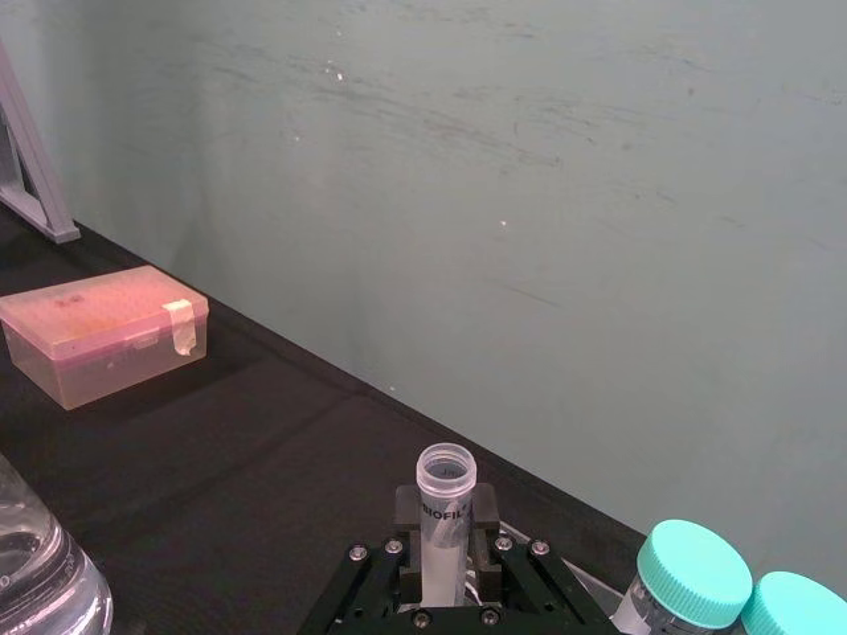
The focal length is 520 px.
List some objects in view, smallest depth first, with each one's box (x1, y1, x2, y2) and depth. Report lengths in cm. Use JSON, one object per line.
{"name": "clear plastic bottle", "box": [611, 520, 752, 635], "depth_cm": 16.9}
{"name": "pink plastic box", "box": [0, 266, 209, 410], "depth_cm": 34.4}

